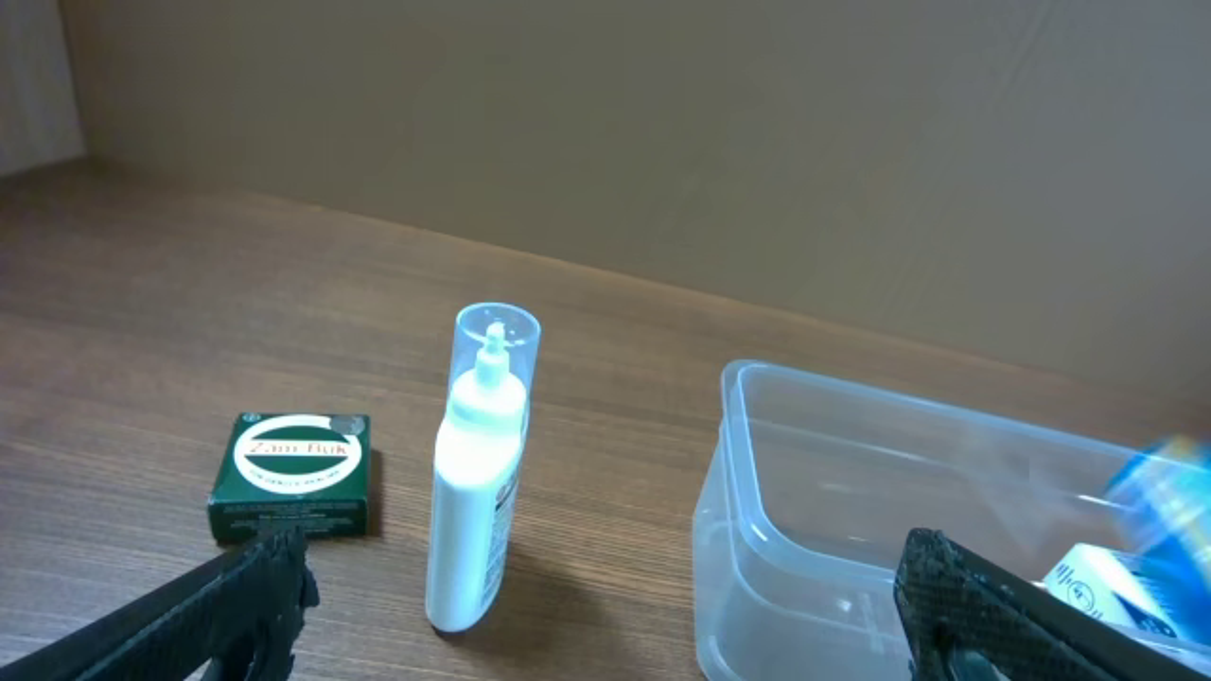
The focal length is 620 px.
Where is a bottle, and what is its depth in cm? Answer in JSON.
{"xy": [481, 434], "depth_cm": 21.2}
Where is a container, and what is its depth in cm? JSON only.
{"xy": [852, 462], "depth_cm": 32.8}
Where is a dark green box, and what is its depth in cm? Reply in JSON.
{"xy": [292, 483], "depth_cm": 27.5}
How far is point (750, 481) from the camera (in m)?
0.231
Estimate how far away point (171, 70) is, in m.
0.547
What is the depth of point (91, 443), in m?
0.303
